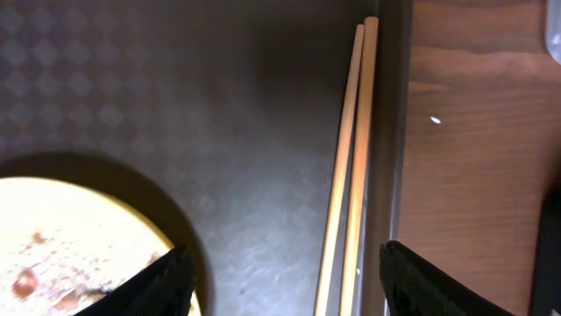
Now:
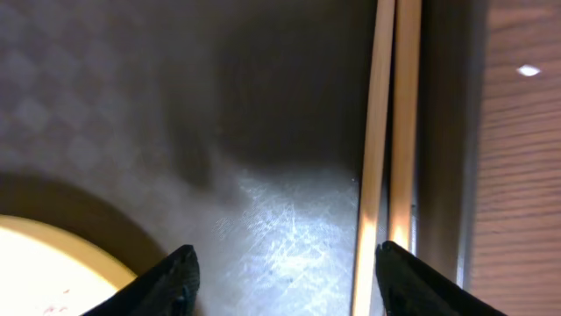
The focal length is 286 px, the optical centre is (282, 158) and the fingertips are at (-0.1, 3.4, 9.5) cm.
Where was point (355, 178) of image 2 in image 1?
[328, 177]
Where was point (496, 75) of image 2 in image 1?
[415, 120]
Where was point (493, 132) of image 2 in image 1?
[415, 156]
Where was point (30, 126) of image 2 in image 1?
[107, 123]
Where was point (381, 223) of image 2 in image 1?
[343, 211]
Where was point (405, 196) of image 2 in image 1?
[360, 193]
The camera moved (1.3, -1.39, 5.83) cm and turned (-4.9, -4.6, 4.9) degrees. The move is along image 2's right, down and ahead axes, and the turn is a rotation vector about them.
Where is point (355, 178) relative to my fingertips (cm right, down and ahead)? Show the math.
Same point in image 1: (328, 177)
Lens distortion: small
Corrected for the turn = (328, 177) rotated by (4.9, 4.6, -4.9) degrees = (352, 148)
Shift in y = 148 - 178 = -30 px
Pixels from centre = 148 - 158 = -10 px
Depth = (focal length · move down - pixels from centre · move ahead) / shift = (286 · (-1.39) - (-10) · 5.83) / (-30) = (-397.54 - (-58.3)) / (-30) = -339.24 / (-30) = 11.3 cm
Right of the camera = (x - centre x) · depth / focal length = (355 - 282) · 11.3 / 286 = 2.9 cm
Down from the camera = (y - centre y) · depth / focal length = (178 - 158) · 11.3 / 286 = 0.8 cm
From the fingertips = (right, down, depth) - fingertips = (2.9, 0.8, 11.3) - (-0.1, 3.4, 9.5) = (3.0, -2.6, 1.8) cm
Is that point where the fingertips would close? no
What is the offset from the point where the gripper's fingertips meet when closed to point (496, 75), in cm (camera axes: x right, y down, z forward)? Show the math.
Same point in image 1: (415, 120)
Lens distortion: small
Corrected for the turn = (415, 120) rotated by (4.9, 4.6, -4.9) degrees = (442, 80)
Shift in x = 442 - 496 = -54 px
Pixels from centre = 442 - 282 = 160 px
Depth = (focal length · move right - pixels from centre · move ahead) / shift = (286 · 1.3 - 160 · 5.83) / (-54) = (371.8 - 932.8) / (-54) = -561 / (-54) = 10.4 cm
Right of the camera = (x - centre x) · depth / focal length = (496 - 282) · 10.4 / 286 = 7.8 cm
Down from the camera = (y - centre y) · depth / focal length = (75 - 158) · 10.4 / 286 = -3.0 cm
From the fingertips = (right, down, depth) - fingertips = (7.8, -3.0, 10.4) - (-0.1, 3.4, 9.5) = (7.9, -6.4, 0.9) cm
Is that point where the fingertips would close? no
